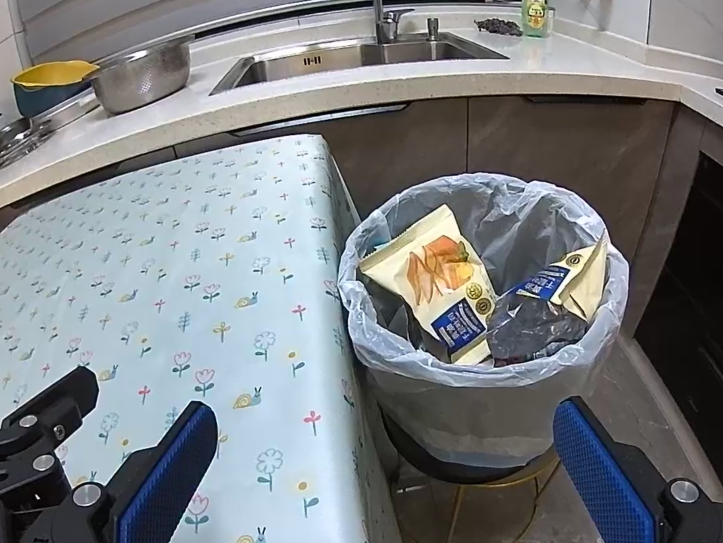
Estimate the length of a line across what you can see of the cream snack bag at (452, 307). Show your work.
Physical span ≈ 14.0 cm
Endpoints: (401, 234), (486, 357)
Apparent span = √((486 − 401)² + (357 − 234)²) = 150 px
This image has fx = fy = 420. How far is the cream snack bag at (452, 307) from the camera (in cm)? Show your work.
Distance from the camera = focal length × physical span ÷ apparent span = 420 × 14.0 ÷ 150 = 39.2 cm
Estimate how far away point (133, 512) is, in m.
0.06
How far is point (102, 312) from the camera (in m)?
0.34
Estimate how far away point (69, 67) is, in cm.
84.1
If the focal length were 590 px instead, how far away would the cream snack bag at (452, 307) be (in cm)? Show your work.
Distance from the camera = focal length × physical span ÷ apparent span = 590 × 14.0 ÷ 150 = 55.1 cm
